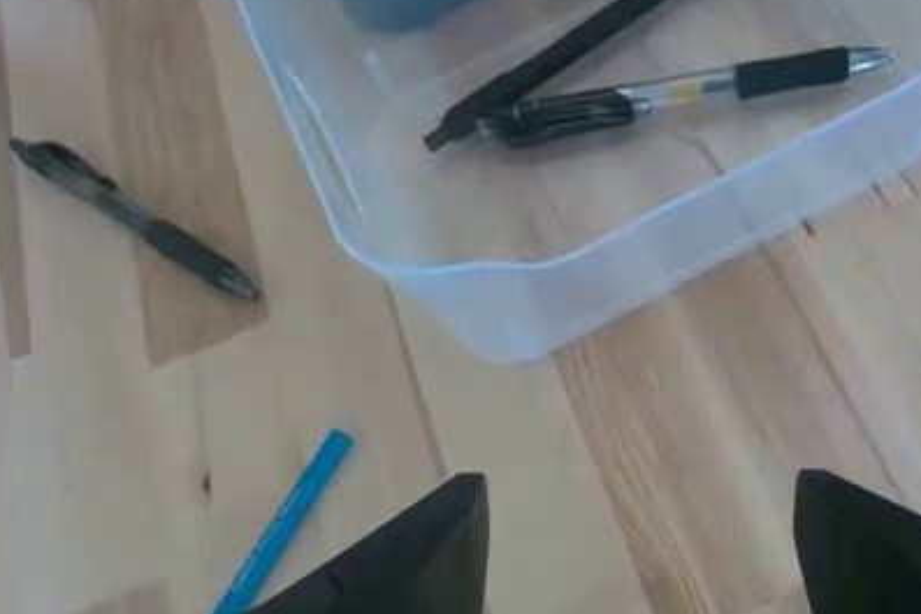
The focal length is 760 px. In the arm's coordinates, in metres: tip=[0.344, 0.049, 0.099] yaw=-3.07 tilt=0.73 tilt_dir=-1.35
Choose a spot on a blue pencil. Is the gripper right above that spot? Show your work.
Blue pencil: at (330, 455)
Spot straight below the gripper: (661, 574)
Offset right in the image ≈ -0.103 m
Offset up in the image ≈ 0.037 m
Image right, in the arm's axes = (cos(yaw), sin(yaw)) = (cos(-3.07), sin(-3.07)) = (-0.997, -0.072)
Image up, in the arm's axes = (-sin(yaw), cos(yaw)) = (0.072, -0.997)
Move = offset right × image right + offset up × image up = -0.103 × (-0.997, -0.072) + 0.037 × (0.072, -0.997) = (0.105, -0.029) m
Goal = tip + move = (0.344, 0.049) + (0.105, -0.029) = (0.449, 0.020) m
Distance to move = √(0.105² + (-0.029)²) = 0.109 m
Lined up (within 0.02 m)? 0.109 ≥ 0.02, so no
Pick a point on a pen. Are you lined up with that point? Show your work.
Pen: at (544, 119)
Spot straight below the gripper: (661, 574)
Offset right in the image ≈ -0.033 m
Offset up in the image ≈ 0.152 m
Image right, in the arm's axes = (cos(yaw), sin(yaw)) = (cos(-3.07), sin(-3.07)) = (-0.997, -0.072)
Image up, in the arm's axes = (-sin(yaw), cos(yaw)) = (0.072, -0.997)
Move = offset right × image right + offset up × image up = -0.033 × (-0.997, -0.072) + 0.152 × (0.072, -0.997) = (0.044, -0.149) m
Goal = tip + move = (0.344, 0.049) + (0.044, -0.149) = (0.388, -0.100) m
Distance to move = √(0.044² + (-0.149)²) = 0.155 m
Lined up (within 0.02 m)? 0.155 ≥ 0.02, so no
